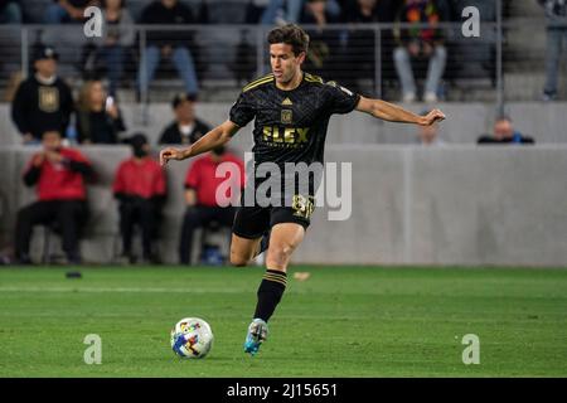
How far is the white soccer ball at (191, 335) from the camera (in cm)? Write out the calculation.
Edges: (169, 338), (213, 338)
Actual size ≈ 30.8 cm
Size in the image = 213 - 169 = 44 px
Focal length ≈ 1590 px
Distance from the camera = focal length · actual size / size in the image = 1590 · 30.8 / 44 = 1113.0 cm
